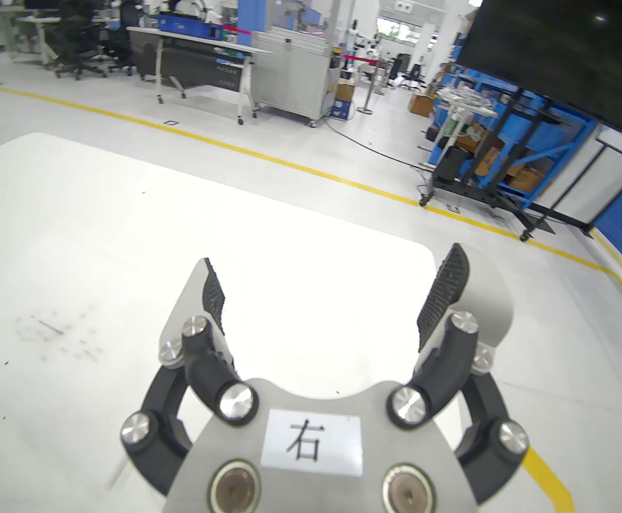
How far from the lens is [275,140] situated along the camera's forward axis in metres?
2.492

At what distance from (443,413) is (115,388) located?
0.354 meters

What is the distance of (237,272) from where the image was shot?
34.6cm

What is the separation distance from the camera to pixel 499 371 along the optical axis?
3.406 feet

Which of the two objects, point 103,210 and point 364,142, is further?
point 364,142

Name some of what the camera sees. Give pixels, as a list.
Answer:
- key [50,327]

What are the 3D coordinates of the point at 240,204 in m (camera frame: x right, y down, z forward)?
(-0.138, -0.104, 0.460)

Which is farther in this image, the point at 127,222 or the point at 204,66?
the point at 204,66

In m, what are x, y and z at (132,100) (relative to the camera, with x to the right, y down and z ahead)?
(-2.174, -1.884, 2.600)

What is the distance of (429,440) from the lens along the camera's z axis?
0.051 metres

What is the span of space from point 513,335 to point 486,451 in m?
1.568

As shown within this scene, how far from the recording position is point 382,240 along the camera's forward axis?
451 mm

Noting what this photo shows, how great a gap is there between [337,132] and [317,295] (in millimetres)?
3229

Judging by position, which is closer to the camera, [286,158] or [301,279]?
[301,279]

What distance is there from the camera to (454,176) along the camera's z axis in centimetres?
201.2

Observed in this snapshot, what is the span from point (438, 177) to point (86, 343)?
7.998 feet

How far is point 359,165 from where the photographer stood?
2.446 meters

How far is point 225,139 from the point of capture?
2.300m
